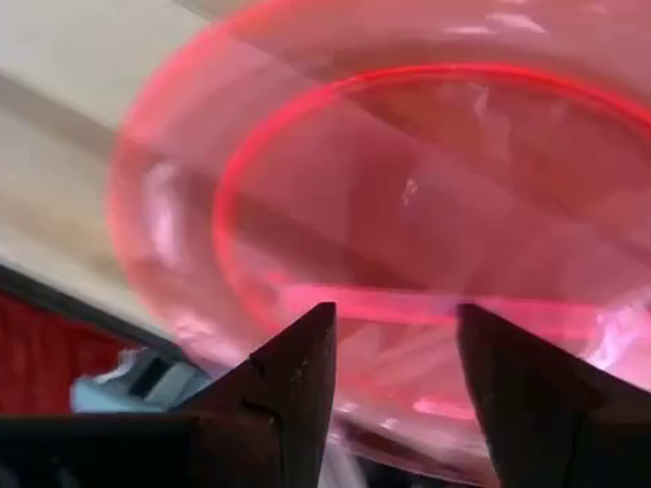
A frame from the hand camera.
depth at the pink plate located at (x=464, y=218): 4in
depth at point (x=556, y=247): 4in
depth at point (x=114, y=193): 5in
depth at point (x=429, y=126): 4in
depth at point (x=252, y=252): 5in
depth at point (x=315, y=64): 4in
